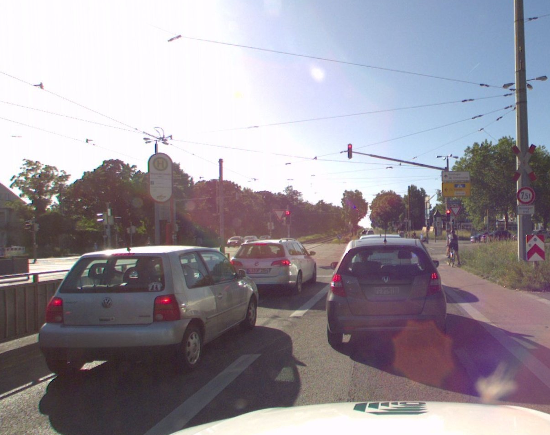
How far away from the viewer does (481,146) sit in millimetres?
72991

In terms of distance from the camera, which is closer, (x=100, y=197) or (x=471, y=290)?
(x=471, y=290)

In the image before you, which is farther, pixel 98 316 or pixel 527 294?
pixel 527 294

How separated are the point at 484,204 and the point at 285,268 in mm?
66959

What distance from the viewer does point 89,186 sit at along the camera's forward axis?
70.7 m

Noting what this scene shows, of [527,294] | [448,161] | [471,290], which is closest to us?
[527,294]

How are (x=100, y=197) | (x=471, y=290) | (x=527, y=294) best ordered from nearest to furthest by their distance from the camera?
(x=527, y=294) < (x=471, y=290) < (x=100, y=197)

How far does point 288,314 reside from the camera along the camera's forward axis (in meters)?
8.95

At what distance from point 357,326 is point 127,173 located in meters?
73.5

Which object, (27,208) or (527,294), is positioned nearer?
(527,294)

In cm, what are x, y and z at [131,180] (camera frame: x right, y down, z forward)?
(-2278, -616, 8381)

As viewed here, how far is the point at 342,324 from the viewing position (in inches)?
225

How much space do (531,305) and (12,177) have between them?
76.1 m

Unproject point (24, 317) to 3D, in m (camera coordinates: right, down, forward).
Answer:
(-3.29, 1.38, 7.11)

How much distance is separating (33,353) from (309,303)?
16.8 feet

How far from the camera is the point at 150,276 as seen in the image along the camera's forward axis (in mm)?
5510

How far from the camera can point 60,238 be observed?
66.9 metres

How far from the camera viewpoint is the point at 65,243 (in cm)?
7126

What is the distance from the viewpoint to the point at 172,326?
5178mm

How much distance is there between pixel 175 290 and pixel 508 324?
5.21 m

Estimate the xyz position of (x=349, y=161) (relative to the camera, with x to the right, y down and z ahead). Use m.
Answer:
(4.04, -2.86, 22.84)

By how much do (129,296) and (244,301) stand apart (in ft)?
7.12

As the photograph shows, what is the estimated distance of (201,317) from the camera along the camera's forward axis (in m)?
5.72
